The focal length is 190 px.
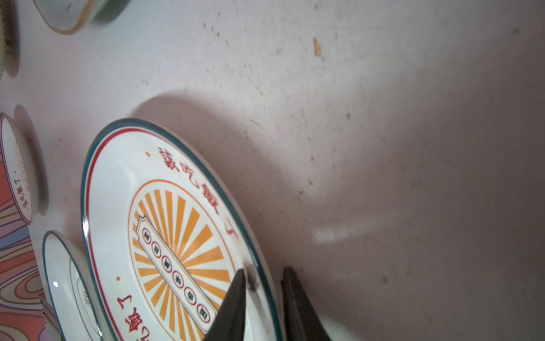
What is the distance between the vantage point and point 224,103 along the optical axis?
0.10 metres

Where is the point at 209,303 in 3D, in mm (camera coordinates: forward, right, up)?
(121, -34, -79)

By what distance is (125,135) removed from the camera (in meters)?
0.12

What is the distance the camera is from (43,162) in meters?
0.30

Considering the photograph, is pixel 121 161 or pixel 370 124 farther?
pixel 121 161

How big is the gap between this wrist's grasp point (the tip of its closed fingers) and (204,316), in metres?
0.07

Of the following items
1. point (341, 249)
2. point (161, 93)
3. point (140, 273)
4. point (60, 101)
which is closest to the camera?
point (341, 249)

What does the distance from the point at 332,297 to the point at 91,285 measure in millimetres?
242

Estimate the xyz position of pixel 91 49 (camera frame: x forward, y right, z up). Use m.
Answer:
(0.165, -0.149, 0.098)

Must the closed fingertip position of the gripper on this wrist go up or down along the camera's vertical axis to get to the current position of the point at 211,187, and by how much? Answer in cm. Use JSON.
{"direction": "up", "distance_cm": 4.3}

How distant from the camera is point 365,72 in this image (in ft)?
0.22

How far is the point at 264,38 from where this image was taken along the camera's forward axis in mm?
83

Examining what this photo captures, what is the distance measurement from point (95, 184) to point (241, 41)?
0.512 feet

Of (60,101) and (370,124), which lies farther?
(60,101)

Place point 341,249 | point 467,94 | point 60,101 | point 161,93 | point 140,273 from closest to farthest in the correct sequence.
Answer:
point 467,94, point 341,249, point 161,93, point 140,273, point 60,101

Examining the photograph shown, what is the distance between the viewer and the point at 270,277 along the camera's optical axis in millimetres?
85

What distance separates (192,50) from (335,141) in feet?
0.29

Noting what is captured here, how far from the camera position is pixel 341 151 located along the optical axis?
76mm

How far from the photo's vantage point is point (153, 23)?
0.388ft

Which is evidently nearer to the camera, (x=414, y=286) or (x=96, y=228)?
(x=414, y=286)

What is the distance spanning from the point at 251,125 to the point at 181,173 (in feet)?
0.16

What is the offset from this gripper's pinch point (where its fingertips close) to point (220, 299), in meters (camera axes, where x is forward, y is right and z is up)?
(0.020, -0.031, -0.022)

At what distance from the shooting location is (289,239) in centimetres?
9.3

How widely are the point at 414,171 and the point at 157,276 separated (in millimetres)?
177

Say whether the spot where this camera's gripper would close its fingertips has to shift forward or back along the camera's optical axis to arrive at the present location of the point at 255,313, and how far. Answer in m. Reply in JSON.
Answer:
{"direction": "back", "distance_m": 0.027}

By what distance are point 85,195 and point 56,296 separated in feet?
0.89

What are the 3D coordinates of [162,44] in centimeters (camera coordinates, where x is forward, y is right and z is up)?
(11.7, -6.1, 7.2)
